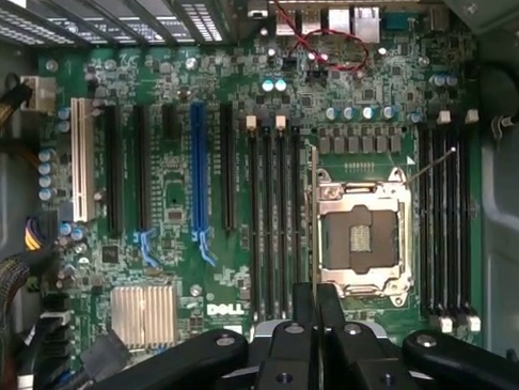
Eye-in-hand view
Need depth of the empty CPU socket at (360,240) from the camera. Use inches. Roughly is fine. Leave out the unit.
12

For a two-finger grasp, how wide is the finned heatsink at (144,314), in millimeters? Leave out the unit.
45

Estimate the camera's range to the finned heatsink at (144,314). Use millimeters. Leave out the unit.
301

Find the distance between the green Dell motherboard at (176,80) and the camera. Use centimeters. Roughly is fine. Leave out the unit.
31

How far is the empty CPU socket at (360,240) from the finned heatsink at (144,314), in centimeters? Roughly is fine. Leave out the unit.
17

